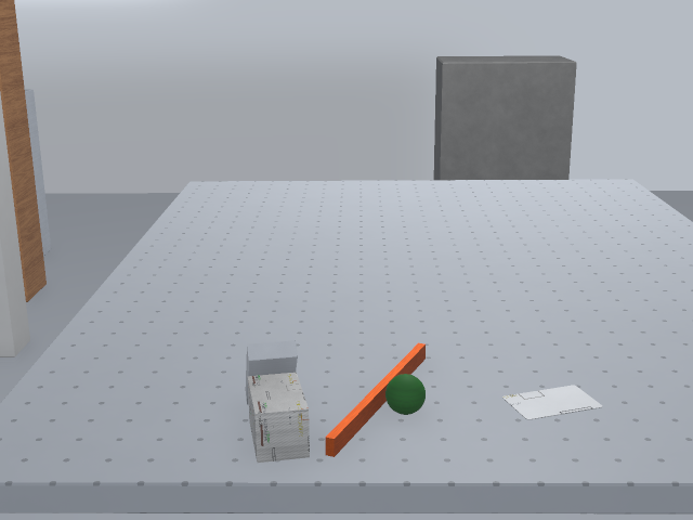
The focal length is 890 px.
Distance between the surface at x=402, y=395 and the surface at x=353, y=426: 2 inches
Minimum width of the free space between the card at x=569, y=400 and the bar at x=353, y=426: 4 inches
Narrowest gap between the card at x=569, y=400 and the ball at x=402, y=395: 3 inches
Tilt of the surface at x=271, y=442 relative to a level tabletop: 90 deg
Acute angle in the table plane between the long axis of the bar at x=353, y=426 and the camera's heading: 25 deg
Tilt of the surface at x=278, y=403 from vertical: 90 deg
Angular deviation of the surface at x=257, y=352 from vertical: 53 deg
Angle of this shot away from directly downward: 73 deg
